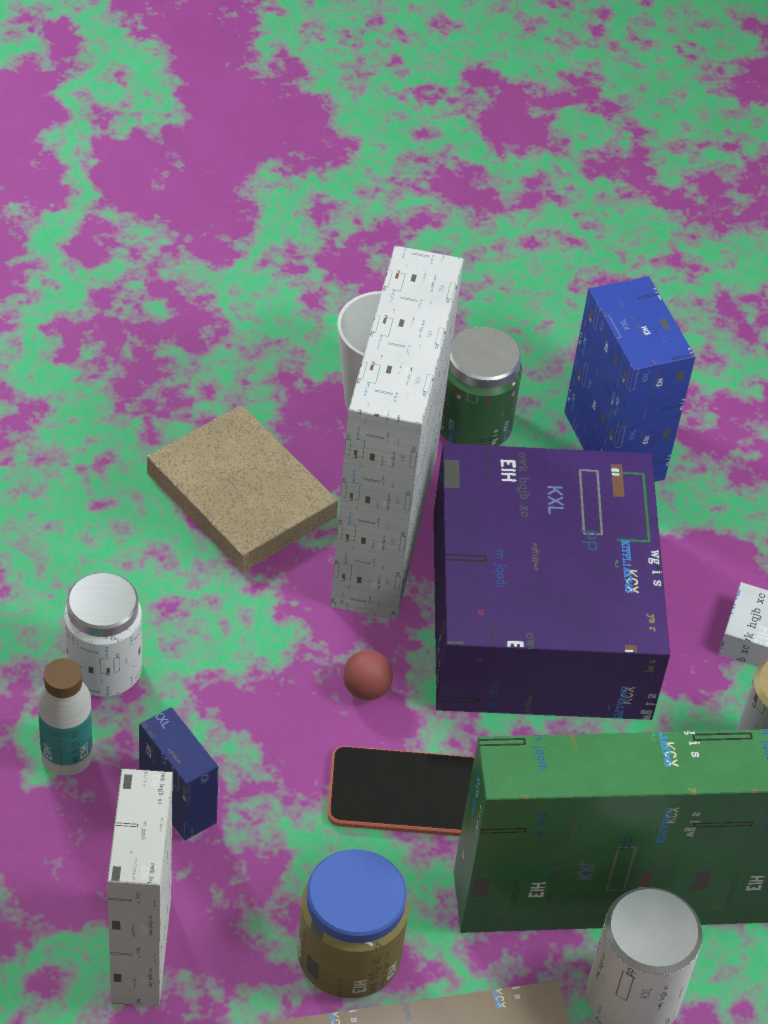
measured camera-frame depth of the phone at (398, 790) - 6.6ft
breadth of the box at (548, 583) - 0.7ft
